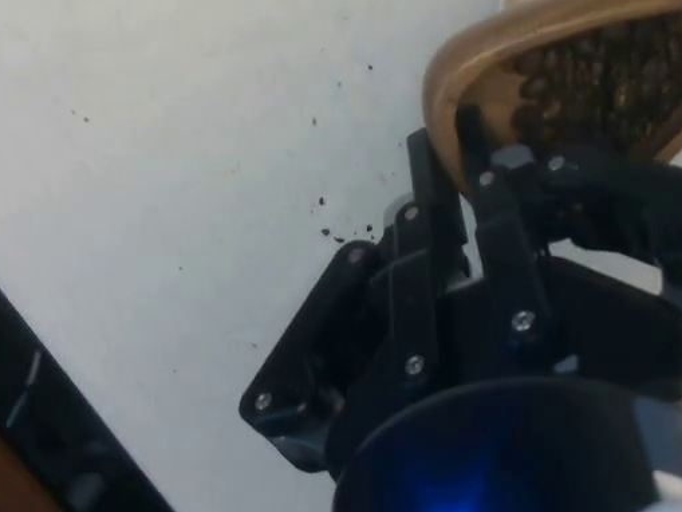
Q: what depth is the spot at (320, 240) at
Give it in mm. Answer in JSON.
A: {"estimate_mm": 501}
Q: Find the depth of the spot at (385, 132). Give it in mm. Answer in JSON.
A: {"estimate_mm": 446}
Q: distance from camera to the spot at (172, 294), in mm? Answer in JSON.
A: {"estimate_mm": 566}
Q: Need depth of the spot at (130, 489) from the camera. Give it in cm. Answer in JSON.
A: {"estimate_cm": 73.4}
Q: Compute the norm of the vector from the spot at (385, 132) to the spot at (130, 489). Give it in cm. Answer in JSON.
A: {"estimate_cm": 45.3}
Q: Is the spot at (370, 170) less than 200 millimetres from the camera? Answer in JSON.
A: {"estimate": false}
